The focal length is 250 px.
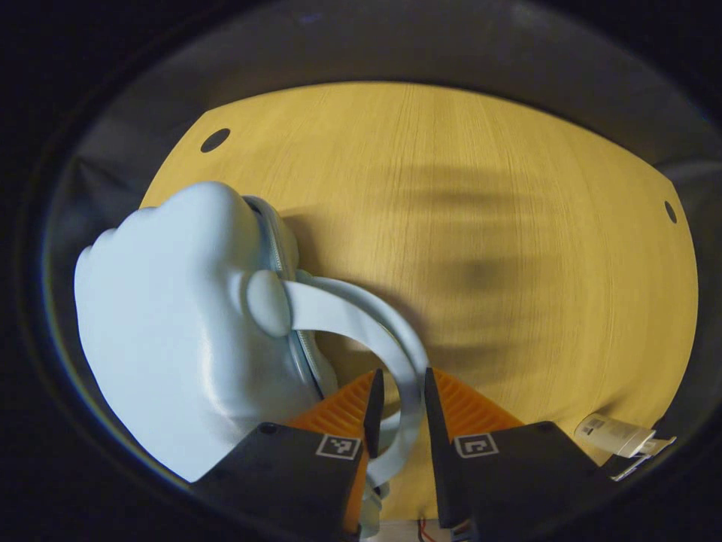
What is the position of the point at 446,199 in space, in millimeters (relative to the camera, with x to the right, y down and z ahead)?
(78, -77, 206)

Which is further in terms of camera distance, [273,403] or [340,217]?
[340,217]

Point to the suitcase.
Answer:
[176,331]

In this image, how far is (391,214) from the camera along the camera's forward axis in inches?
8.23

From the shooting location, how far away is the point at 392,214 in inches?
8.22

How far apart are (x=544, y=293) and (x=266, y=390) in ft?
0.774

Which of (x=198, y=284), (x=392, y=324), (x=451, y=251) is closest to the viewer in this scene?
(x=198, y=284)

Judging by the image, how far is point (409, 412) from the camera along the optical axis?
0.408ft

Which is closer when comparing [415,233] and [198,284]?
[198,284]

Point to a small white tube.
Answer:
(617, 435)

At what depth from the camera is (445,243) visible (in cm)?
19.8

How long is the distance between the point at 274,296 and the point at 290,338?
2.8 centimetres

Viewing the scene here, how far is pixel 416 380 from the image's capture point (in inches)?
5.02

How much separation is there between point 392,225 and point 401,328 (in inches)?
4.26

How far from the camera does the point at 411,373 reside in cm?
12.6

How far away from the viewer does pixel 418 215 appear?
0.206 metres

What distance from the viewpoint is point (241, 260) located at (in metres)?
0.111

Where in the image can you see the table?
[492,226]

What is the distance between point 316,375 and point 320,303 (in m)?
0.047

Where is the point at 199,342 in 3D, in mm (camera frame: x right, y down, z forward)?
(-75, 35, 87)
